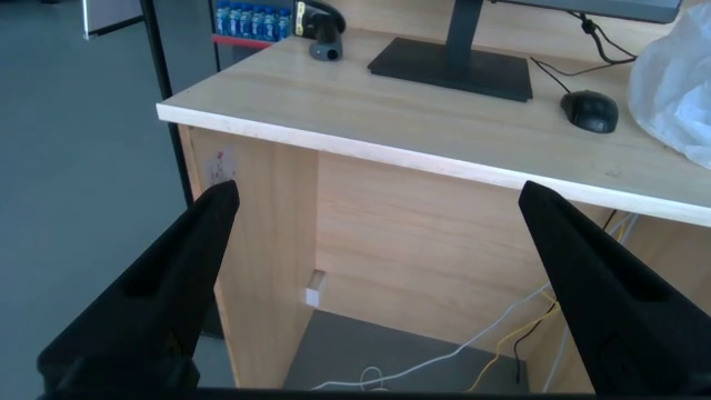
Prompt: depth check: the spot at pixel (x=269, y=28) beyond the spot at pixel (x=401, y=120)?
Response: yes

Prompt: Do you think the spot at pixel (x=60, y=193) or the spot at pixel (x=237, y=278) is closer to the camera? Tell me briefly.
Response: The spot at pixel (x=237, y=278) is closer.

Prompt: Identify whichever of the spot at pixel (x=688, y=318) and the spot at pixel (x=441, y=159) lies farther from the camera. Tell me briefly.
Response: I'd go with the spot at pixel (x=441, y=159).

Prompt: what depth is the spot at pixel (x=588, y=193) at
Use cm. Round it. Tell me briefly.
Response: About 31 centimeters from the camera.

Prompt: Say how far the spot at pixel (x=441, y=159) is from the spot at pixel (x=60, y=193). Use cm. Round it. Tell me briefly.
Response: Straight line: 204 centimeters.

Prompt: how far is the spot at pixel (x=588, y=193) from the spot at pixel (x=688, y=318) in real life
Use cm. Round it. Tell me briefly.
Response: It comes to 28 centimeters.

